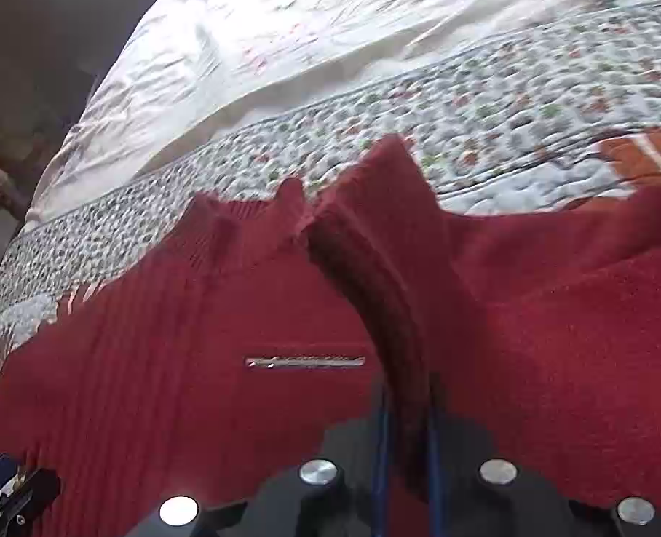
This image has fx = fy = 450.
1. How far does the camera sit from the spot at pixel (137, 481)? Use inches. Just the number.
11
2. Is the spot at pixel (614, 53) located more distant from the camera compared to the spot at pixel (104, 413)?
No.
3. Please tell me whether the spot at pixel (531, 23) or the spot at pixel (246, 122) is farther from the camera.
spot at pixel (246, 122)
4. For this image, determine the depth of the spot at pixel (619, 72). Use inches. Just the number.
10
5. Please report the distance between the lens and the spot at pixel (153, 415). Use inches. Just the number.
12
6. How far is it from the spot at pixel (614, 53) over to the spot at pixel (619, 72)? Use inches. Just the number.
1
